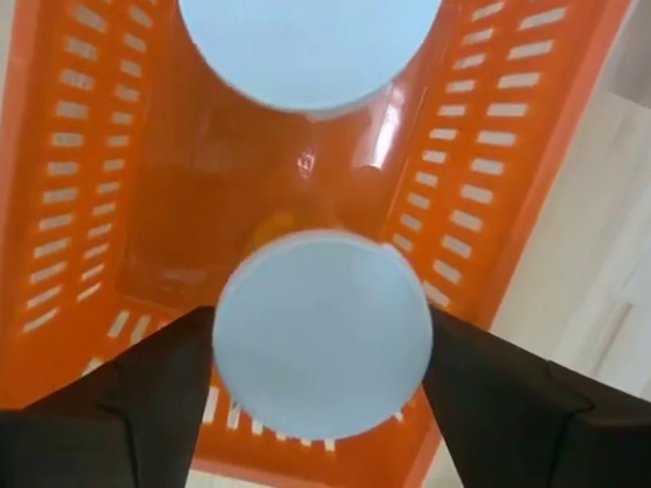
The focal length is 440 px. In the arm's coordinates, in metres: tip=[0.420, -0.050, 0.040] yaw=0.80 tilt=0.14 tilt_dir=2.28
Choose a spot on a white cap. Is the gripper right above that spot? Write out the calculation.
White cap: pixel (323, 317)
Where the gripper would land: (314, 322)
Offset right in the image ≈ -0.001 m
Offset up in the image ≈ 0.009 m
Image right, in the arm's axes = (cos(yaw), sin(yaw)) = (cos(0.80), sin(0.80)) = (0.697, 0.717)
Image up, in the arm's axes = (-sin(yaw), cos(yaw)) = (-0.717, 0.697)
Move = offset right × image right + offset up × image up = -0.001 × (0.697, 0.717) + 0.009 × (-0.717, 0.697) = (-0.007, 0.006) m
Target = tip + move = (0.420, -0.050) + (-0.007, 0.006) = (0.413, -0.044) m
Length of the move = √((-0.007)² + 0.006²) = 0.009 m
Lined up (within 0.02 m)? 0.009 < 0.02, so yes
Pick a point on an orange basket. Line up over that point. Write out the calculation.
Orange basket: pixel (158, 175)
Where the gripper would land: (314, 322)
Offset right in the image ≈ -0.048 m
Offset up in the image ≈ 0.033 m
Image right, in the arm's axes = (cos(yaw), sin(yaw)) = (cos(0.80), sin(0.80)) = (0.697, 0.717)
Image up, in the arm's axes = (-sin(yaw), cos(yaw)) = (-0.717, 0.697)
Move = offset right × image right + offset up × image up = -0.048 × (0.697, 0.717) + 0.033 × (-0.717, 0.697) = (-0.057, -0.011) m
Target = tip + move = (0.420, -0.050) + (-0.057, -0.011) = (0.363, -0.061) m
Length of the move = √((-0.057)² + (-0.011)²) = 0.058 m
Lined up already (within 0.02 m)? 0.058 ≥ 0.02, so no
